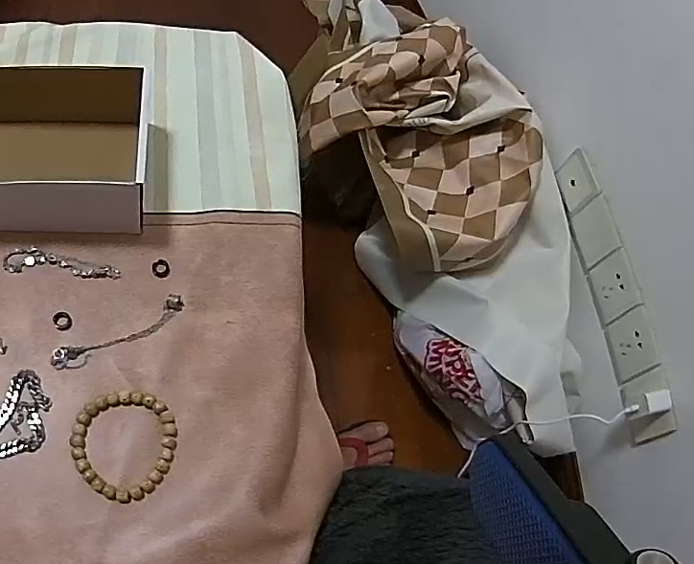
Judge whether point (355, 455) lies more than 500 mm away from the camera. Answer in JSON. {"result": true}
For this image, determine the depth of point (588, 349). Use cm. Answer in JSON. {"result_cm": 86.2}
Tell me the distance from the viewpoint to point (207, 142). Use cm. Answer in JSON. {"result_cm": 50.3}
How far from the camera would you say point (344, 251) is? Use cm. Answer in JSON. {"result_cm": 101.8}
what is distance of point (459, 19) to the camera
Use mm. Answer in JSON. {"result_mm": 1160}
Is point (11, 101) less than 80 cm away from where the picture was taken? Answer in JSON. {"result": true}
